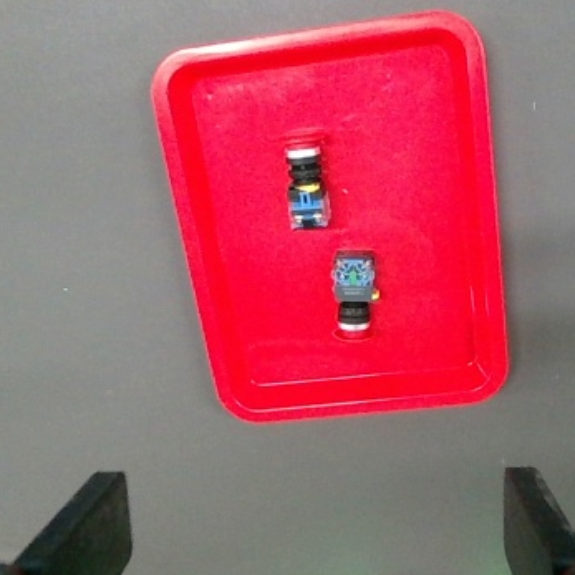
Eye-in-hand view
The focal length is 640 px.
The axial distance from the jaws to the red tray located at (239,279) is 0.422 m.
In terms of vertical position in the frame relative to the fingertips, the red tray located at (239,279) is further up.
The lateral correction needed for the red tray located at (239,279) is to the left.
